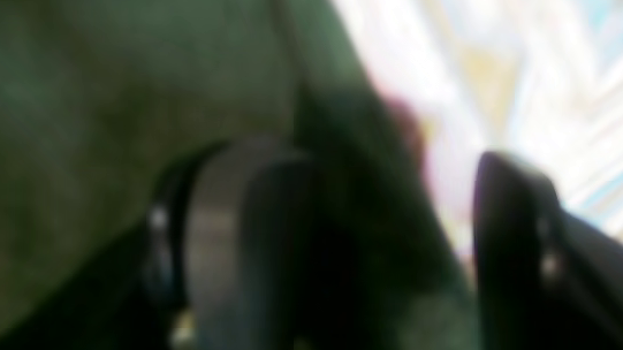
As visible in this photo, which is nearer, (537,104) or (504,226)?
(504,226)

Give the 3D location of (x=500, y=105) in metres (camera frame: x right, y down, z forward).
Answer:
(0.039, -0.014, 0.129)

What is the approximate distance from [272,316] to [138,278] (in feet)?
0.07

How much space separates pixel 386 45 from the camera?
0.412ft

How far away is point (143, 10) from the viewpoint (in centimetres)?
12.0

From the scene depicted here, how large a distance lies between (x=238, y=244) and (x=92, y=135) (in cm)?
5.0

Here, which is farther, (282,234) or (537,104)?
(537,104)

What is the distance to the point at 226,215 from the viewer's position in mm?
83

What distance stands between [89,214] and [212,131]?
0.03m

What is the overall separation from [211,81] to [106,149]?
0.075ft

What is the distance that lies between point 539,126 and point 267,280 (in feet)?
0.24

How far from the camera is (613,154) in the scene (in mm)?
134

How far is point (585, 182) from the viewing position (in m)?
0.13

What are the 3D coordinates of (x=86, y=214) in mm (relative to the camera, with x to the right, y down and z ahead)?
(-41, 8, 121)

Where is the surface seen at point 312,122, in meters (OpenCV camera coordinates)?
(0.001, -0.010, 0.125)

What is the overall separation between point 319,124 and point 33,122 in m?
0.05

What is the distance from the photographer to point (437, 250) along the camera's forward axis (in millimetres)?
130

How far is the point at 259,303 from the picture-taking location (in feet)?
0.29

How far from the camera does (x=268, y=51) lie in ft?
0.40

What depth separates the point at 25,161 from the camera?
119mm
